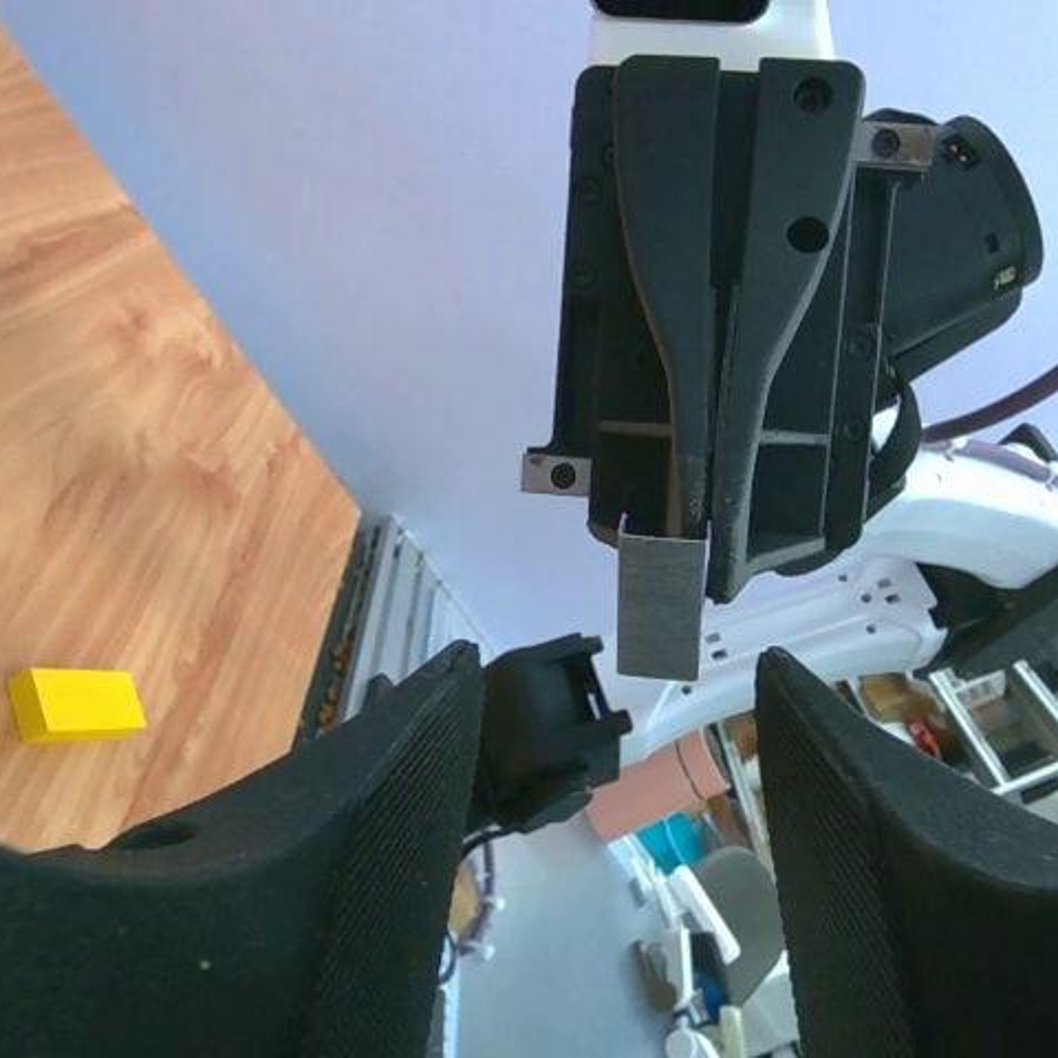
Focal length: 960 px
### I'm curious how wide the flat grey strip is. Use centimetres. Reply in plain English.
My estimate is 1.3 cm.

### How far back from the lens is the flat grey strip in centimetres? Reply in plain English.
Maybe 14.3 cm.

